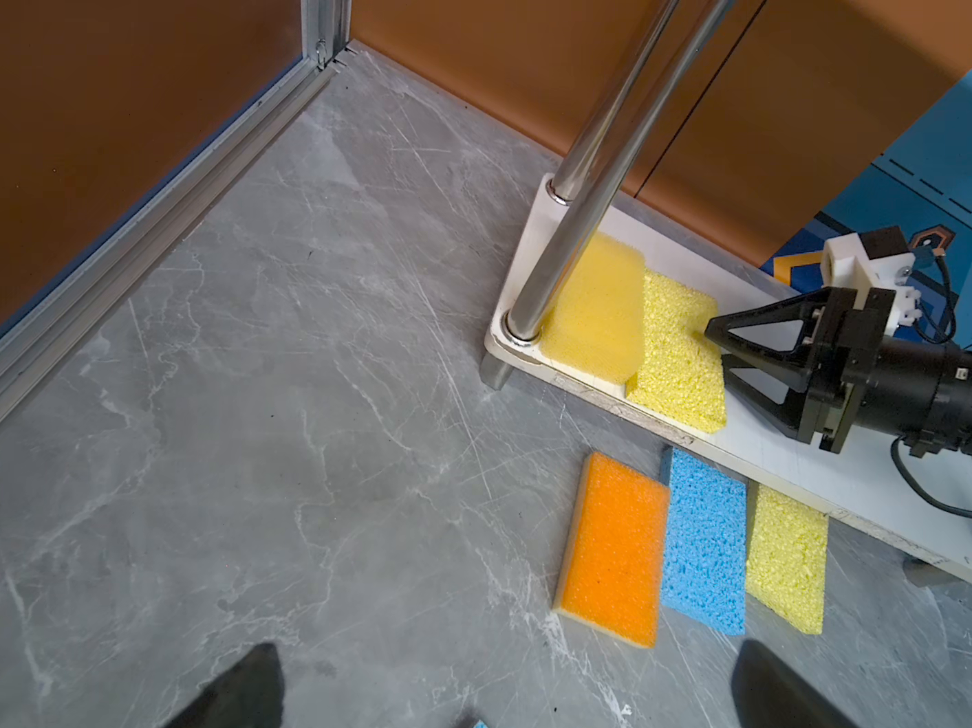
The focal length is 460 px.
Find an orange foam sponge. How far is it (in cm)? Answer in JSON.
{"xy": [607, 594], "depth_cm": 31.3}
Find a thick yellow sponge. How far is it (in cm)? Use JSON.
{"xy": [593, 322], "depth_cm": 32.0}
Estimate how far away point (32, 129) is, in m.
0.26
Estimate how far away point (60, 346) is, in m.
0.28
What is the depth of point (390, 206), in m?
0.43
